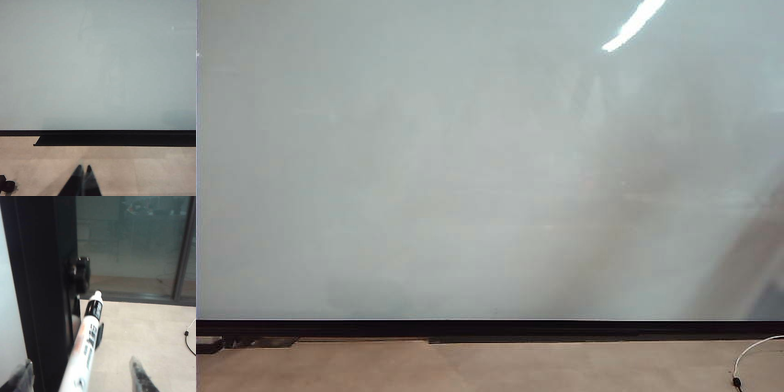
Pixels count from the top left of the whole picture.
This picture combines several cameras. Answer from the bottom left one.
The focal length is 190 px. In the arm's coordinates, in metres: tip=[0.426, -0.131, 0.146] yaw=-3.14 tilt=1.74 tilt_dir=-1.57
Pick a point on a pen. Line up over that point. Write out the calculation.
Pen: pixel (85, 347)
Going straight down, the gripper lands at: (82, 373)
Gap right in the image ≈ 0.000 m
Gap up in the image ≈ 0.018 m
Image right, in the arm's axes = (cos(yaw), sin(yaw)) = (cos(-3.14), sin(-3.14)) = (-1.000, -0.002)
Image up, in the arm's axes = (-sin(yaw), cos(yaw)) = (0.002, -1.000)
Move = gap right * image right + gap up * image up = 0.000 * (-1.000, -0.002) + 0.018 * (0.002, -1.000) = (0.000, -0.018) m
Target = tip + move = (0.426, -0.131) + (0.000, -0.018) = (0.426, -0.149) m
Length of the move = sqrt(0.000^2 + (-0.018)^2) = 0.018 m
Lined up to begin with (within 0.02 m)? 0.018 < 0.02, so yes
